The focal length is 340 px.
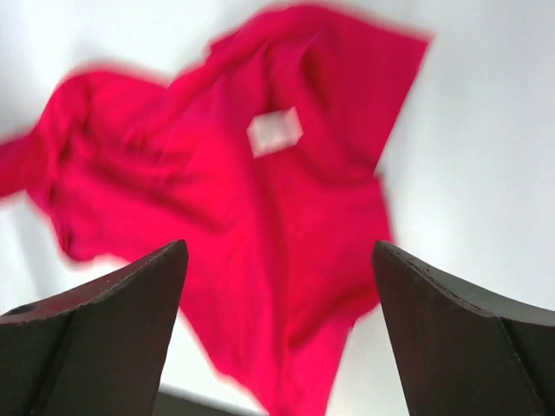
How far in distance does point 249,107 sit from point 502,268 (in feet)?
0.796

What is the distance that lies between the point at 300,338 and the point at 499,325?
0.306 meters

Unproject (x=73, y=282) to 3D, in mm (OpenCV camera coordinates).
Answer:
(-305, 106, 491)

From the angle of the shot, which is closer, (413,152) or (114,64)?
(413,152)

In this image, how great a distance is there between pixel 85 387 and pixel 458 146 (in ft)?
0.847

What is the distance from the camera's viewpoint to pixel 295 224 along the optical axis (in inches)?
12.52

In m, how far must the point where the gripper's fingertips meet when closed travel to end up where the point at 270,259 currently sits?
0.194

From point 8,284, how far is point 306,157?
23.14 inches

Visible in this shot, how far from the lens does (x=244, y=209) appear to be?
1.094 ft

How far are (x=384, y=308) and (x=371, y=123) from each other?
168 mm

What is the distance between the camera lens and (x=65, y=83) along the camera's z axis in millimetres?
368

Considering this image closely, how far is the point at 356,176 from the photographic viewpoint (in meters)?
0.277

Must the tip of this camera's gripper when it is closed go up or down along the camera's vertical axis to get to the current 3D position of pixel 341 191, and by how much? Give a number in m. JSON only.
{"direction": "up", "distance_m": 0.033}

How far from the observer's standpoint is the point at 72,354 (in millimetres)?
70

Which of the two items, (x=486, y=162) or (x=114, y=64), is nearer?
(x=486, y=162)

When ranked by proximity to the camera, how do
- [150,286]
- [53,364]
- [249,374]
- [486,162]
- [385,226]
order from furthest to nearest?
[249,374]
[385,226]
[486,162]
[150,286]
[53,364]

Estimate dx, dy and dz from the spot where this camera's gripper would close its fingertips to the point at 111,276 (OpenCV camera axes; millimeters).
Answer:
(-49, 3, -49)

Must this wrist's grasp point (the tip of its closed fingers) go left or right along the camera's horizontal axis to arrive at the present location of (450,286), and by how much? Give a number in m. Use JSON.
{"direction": "right", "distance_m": 0.047}

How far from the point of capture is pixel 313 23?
255mm

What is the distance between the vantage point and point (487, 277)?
0.264m

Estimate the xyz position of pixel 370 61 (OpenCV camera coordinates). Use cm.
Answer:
(6.6, -11.1, 25.0)

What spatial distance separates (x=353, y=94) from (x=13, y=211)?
52.3 cm

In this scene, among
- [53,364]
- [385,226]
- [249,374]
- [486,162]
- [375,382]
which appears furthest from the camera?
[249,374]

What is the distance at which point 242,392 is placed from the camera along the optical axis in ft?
1.358

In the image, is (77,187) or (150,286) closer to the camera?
(150,286)

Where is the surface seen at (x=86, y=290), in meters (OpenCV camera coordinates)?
(-0.052, 0.022, 0.090)

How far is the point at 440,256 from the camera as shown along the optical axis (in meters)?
0.274
